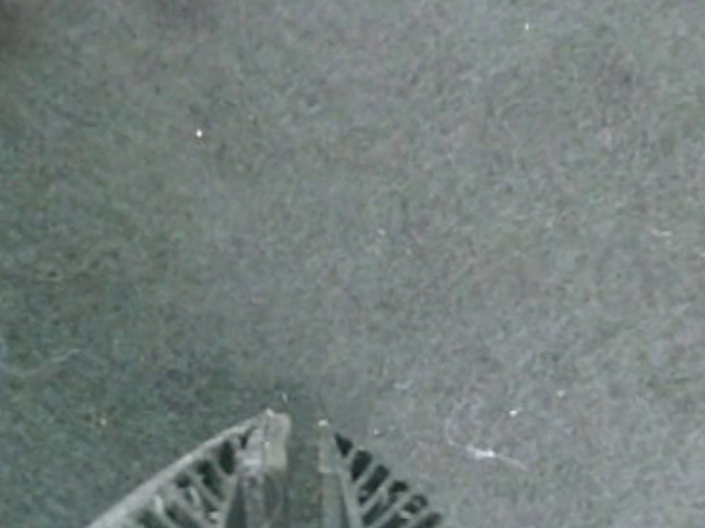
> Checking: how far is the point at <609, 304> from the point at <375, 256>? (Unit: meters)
Best guess: 0.039 meters.
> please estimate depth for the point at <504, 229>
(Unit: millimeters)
Somewhere near 143 millimeters.
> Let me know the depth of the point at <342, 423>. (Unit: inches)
Roughly 5.4 inches from the viewpoint.
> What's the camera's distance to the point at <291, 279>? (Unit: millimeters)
Looks like 144 millimeters.
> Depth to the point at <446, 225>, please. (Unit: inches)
Maybe 5.7 inches.
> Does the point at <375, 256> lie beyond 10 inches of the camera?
no
